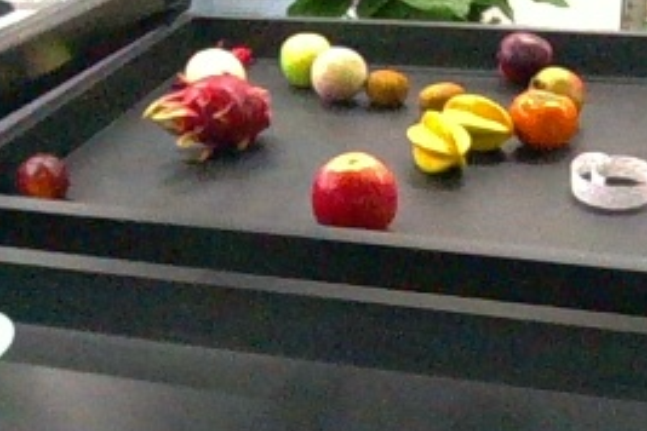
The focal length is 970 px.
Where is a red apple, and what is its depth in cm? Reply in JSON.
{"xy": [352, 185], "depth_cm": 104.5}
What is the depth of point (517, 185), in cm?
117.5
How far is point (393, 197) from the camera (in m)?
1.06
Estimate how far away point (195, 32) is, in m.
1.58
